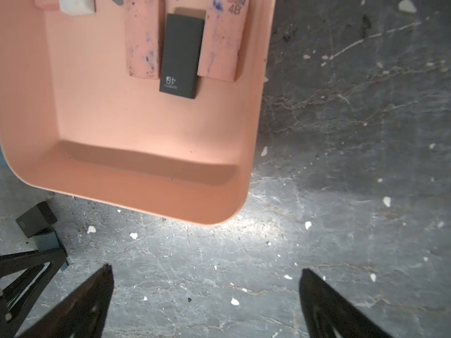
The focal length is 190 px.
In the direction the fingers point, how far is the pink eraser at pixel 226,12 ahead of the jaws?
7.9 cm
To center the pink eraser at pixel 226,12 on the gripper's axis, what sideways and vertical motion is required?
Right by 1.0 cm, up by 11.6 cm
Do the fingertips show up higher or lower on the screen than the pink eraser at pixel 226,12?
Lower
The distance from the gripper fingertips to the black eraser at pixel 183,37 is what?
13.5 cm
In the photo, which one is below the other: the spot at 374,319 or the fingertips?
The spot at 374,319
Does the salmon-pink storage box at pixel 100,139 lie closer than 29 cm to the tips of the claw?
Yes
